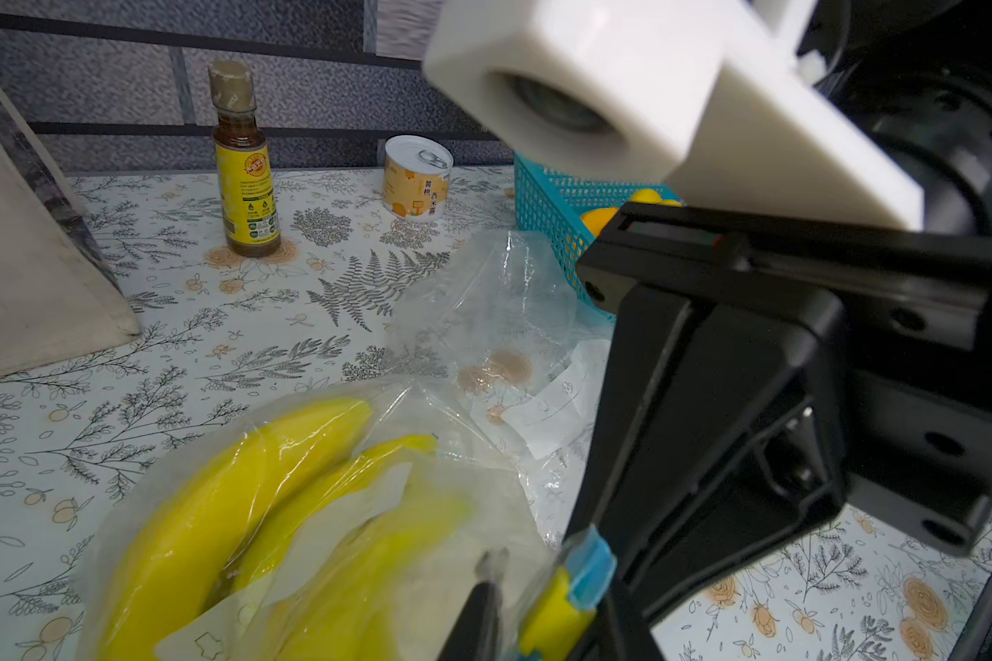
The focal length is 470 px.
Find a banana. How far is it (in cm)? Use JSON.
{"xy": [166, 575], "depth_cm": 18.9}
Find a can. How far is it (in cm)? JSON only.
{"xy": [416, 182], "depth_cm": 51.3}
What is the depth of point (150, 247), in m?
0.410
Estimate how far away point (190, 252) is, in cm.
41.9
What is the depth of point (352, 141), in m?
0.599
